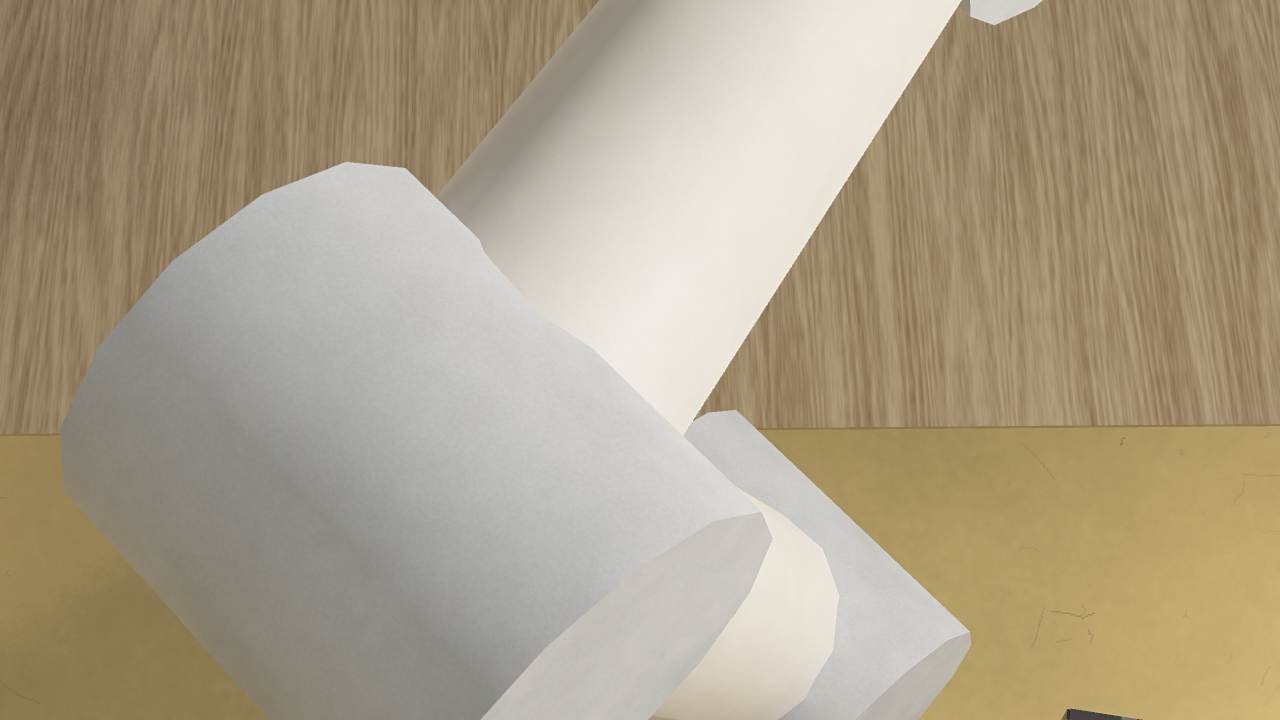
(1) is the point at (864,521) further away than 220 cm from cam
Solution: No
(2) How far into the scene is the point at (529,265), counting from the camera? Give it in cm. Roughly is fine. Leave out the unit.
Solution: 47
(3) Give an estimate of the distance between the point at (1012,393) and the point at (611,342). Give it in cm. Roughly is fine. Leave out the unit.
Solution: 125
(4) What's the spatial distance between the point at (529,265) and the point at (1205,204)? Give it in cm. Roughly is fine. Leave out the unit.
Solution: 138
